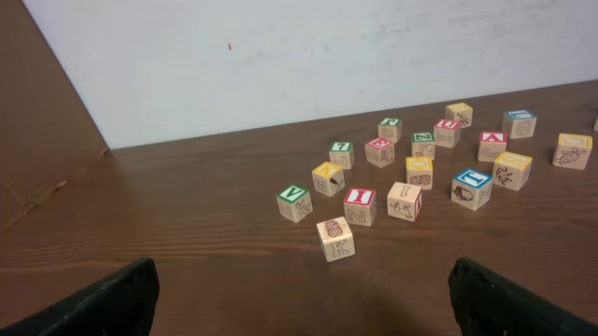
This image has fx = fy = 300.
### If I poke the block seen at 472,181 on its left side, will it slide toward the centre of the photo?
no

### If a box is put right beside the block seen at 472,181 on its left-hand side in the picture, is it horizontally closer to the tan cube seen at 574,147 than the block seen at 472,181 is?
no

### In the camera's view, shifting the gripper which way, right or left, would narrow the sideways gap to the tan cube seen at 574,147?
right

